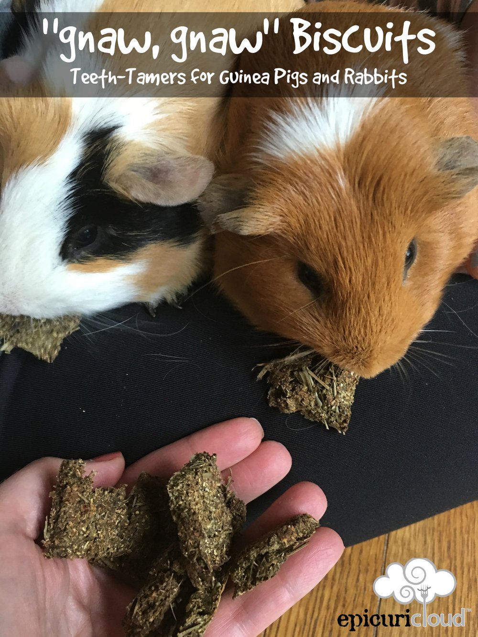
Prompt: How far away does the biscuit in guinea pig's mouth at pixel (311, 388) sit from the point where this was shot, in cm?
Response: 33.1 cm

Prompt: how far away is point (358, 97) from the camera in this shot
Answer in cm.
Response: 31.1 cm

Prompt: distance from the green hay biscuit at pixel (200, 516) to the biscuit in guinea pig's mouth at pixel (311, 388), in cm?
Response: 6.9 cm

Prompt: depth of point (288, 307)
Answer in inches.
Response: 12.6 in

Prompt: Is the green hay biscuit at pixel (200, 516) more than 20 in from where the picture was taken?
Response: no

